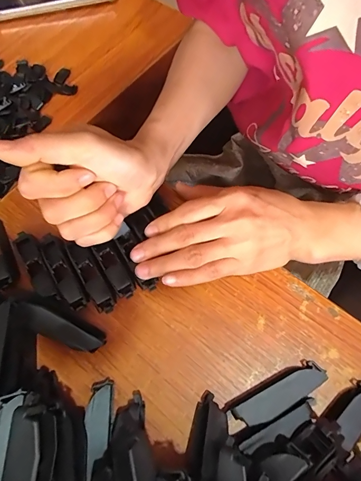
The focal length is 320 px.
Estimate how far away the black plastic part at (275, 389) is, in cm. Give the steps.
Edge pixels: (236, 419), (321, 368)
Physical size ≈ 6.9 cm
Size in pixels = sqrt((321 - 236)^2 + (419 - 368)^2) = 99 px
Depth = focal length * physical size / size in pixels = 320 * 6.9 / 99 = 22.3 cm
